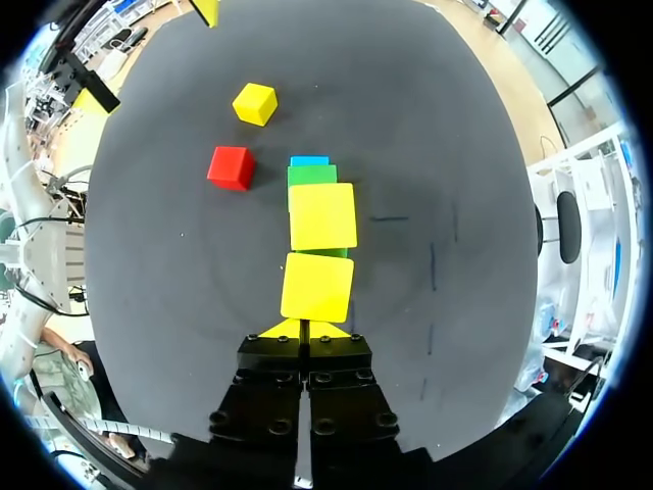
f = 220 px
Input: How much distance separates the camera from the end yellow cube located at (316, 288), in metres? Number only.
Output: 0.093
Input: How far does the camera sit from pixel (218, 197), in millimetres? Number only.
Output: 187
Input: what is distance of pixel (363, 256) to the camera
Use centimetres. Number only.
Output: 18.3
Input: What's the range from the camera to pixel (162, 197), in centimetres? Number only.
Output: 18.8
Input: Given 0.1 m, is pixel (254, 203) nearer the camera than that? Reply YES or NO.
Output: NO
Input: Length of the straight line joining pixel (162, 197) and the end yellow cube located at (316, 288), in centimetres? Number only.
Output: 19.9
